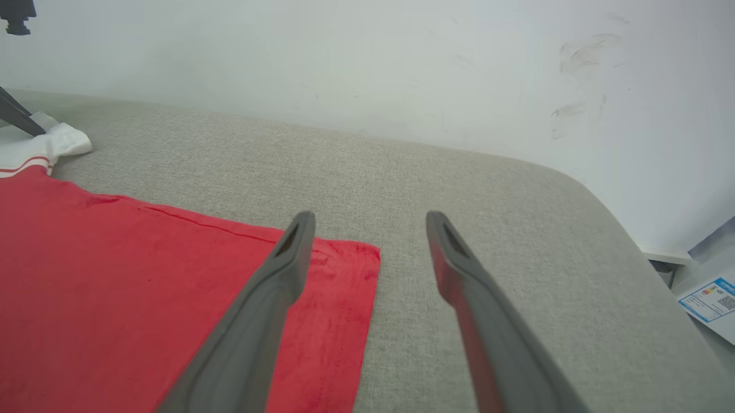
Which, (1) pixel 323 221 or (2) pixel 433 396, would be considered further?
(1) pixel 323 221

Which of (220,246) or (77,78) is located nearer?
(220,246)

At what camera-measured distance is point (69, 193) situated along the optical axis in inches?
8.54

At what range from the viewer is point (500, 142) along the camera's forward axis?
0.530 metres

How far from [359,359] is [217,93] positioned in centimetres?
55.5

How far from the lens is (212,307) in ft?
0.547

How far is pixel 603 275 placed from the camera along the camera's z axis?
9.32 inches

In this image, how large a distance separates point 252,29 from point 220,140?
263 mm

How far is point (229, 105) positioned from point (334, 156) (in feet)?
1.182

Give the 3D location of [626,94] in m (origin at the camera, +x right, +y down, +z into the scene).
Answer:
(0.432, -0.176, 0.444)

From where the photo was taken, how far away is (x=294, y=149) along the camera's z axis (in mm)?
311

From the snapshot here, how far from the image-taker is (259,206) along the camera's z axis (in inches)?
9.15

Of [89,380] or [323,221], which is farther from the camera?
[323,221]

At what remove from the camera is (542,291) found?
213mm

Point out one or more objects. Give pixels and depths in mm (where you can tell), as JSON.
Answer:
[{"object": "white wall", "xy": [344, 57], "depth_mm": 466}, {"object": "printed sheet", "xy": [712, 299]}]

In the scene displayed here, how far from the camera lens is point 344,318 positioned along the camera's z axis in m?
0.174

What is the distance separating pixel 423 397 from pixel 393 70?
458 mm

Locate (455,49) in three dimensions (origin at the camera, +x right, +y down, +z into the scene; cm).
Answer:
(14.1, -24.0, 43.9)
